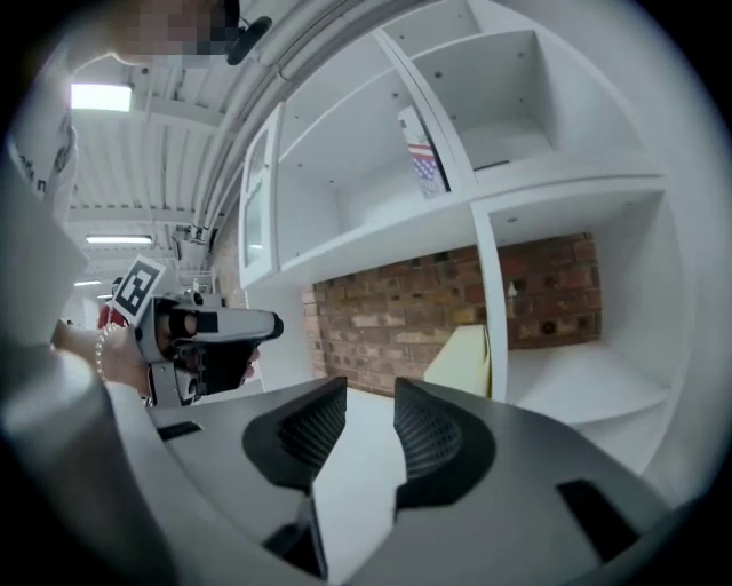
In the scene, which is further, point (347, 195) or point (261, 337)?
point (347, 195)

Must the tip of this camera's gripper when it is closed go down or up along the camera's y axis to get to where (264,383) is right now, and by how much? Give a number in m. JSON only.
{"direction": "down", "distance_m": 0.278}

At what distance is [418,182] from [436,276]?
0.869ft

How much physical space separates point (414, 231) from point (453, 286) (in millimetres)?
262

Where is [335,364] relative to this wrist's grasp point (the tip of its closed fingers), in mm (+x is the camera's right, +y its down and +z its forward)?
(-148, 265, 630)

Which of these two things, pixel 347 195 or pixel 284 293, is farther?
pixel 284 293

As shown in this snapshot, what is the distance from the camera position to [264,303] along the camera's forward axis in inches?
22.96

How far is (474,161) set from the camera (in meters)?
0.311

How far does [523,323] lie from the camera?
346 mm

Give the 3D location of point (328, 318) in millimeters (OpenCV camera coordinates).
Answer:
(-180, 108, 737)

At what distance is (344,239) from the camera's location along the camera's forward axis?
26.1cm

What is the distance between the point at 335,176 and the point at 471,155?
0.402 metres

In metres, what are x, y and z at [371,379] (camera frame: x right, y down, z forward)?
(0.005, 0.330, 0.626)

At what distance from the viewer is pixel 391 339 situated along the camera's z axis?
564mm

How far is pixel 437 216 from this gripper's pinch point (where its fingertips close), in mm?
202

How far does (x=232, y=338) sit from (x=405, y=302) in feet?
1.526

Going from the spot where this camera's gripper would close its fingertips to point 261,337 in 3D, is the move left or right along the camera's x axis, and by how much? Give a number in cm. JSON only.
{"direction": "left", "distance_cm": 9.0}

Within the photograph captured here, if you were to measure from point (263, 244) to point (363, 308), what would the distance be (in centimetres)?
38.5

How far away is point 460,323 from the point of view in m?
0.437

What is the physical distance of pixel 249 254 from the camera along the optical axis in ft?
1.577

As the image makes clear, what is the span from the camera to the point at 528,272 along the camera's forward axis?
0.331 meters

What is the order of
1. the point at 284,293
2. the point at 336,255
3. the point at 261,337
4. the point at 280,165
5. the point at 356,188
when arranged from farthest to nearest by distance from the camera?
the point at 284,293, the point at 356,188, the point at 280,165, the point at 336,255, the point at 261,337

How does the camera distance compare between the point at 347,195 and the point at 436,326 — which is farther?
the point at 347,195

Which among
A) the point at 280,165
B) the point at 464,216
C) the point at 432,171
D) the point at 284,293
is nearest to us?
the point at 464,216

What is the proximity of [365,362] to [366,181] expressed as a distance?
0.643 m

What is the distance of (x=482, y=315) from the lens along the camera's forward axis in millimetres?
403

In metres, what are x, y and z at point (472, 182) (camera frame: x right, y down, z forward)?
(0.114, -0.124, 0.154)
